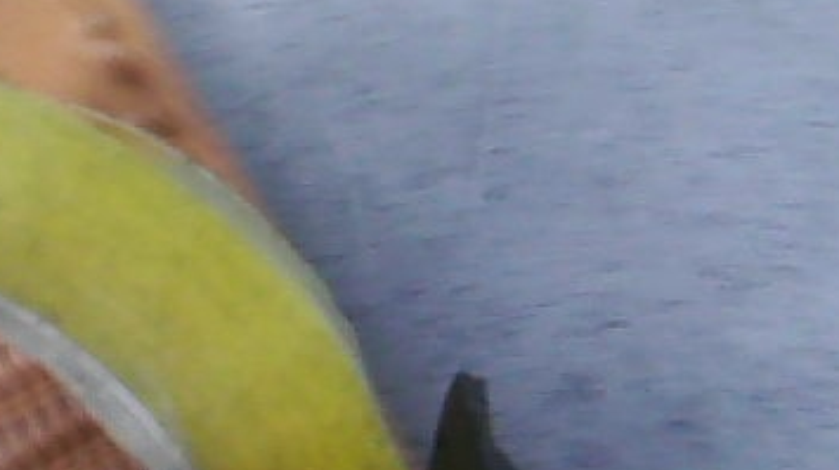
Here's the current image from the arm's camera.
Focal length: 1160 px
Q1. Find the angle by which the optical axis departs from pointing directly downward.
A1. 14°

